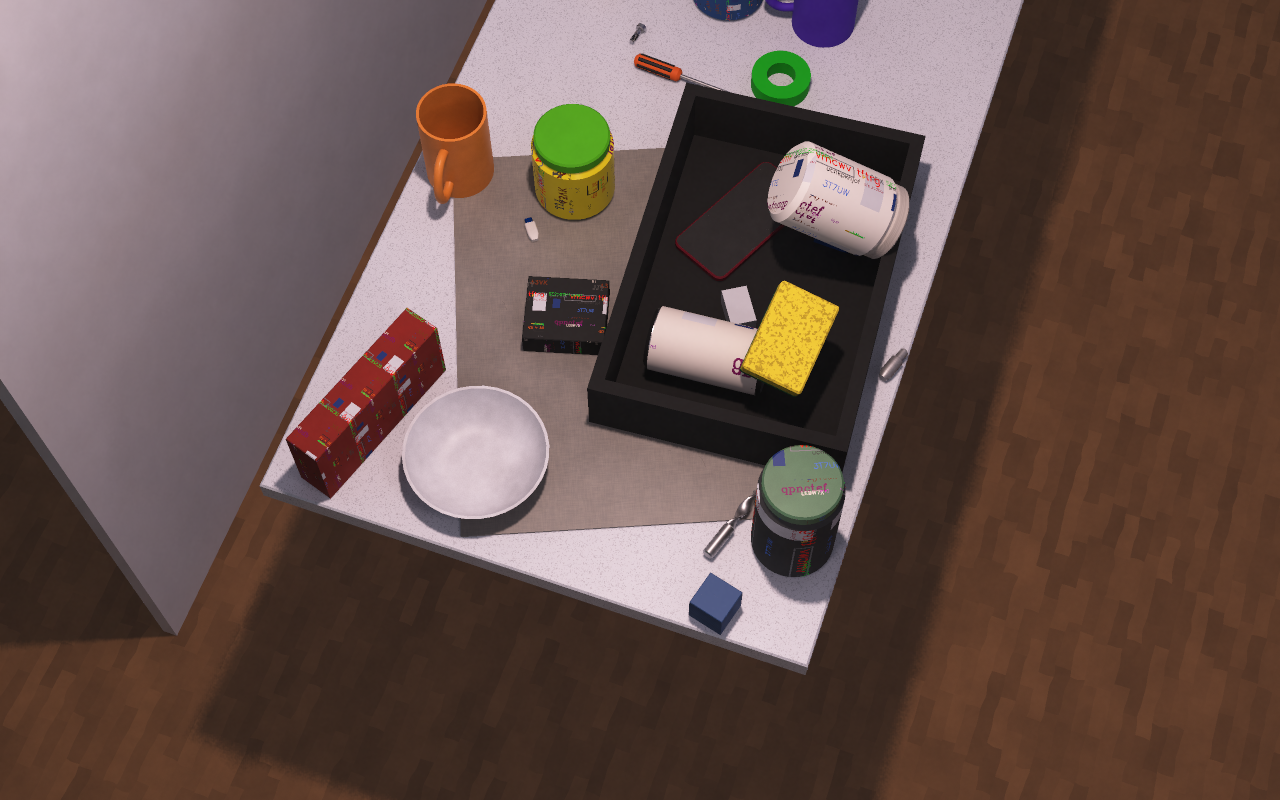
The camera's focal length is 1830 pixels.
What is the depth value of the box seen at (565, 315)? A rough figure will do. About 6 ft
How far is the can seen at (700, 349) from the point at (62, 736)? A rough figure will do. About 4 ft
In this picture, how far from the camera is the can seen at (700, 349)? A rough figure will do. About 6 ft
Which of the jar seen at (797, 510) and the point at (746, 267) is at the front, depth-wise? The jar seen at (797, 510)
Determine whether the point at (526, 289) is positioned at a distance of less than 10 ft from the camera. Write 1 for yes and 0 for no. 1
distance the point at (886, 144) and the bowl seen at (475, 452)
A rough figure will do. About 2 ft
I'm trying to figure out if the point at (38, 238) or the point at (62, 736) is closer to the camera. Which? The point at (38, 238)
